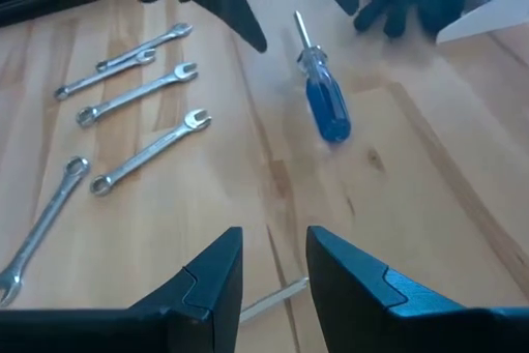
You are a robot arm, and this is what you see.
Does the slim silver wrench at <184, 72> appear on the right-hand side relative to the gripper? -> No
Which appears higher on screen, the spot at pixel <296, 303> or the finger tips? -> The finger tips
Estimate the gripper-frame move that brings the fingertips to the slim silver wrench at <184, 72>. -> Left 79 mm / up 41 mm / forward 246 mm
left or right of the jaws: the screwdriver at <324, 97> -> Right
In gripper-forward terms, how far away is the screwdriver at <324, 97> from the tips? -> About 163 mm
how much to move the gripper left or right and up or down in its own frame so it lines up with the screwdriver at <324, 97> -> Right 41 mm / up 27 mm
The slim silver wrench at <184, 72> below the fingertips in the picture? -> No
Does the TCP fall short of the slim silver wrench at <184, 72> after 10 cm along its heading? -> Yes
